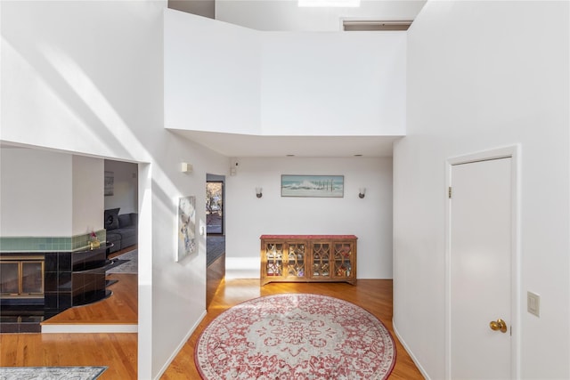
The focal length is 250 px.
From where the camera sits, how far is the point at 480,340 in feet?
5.32

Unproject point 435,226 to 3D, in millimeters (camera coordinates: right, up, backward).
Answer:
(1275, -310, -2152)

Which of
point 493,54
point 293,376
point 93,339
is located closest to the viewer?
point 493,54

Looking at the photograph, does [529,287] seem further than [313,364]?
No

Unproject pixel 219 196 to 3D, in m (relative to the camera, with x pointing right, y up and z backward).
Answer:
(-2.61, -0.25, -10.12)

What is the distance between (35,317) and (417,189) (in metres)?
4.84

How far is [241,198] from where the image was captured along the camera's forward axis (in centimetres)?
499

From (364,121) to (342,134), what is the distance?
11.2 inches

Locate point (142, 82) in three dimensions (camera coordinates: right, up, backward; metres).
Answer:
(-1.22, 0.92, -2.17)

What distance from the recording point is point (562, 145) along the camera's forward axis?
3.64 ft

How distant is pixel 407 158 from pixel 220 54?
228cm

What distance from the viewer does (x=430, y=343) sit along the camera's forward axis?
2219 mm

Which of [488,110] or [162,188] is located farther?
[162,188]

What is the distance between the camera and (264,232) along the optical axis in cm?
498

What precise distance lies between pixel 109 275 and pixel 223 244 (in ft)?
11.0

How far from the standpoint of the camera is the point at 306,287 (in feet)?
14.7

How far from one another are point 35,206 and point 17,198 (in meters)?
0.25

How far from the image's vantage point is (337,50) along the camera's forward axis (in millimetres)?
2812

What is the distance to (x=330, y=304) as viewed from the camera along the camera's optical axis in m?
3.77

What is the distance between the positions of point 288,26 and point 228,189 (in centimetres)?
299

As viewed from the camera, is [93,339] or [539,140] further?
[93,339]

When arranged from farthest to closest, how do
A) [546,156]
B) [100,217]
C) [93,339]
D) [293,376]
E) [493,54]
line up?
1. [100,217]
2. [93,339]
3. [293,376]
4. [493,54]
5. [546,156]

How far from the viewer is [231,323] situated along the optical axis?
3.27 meters
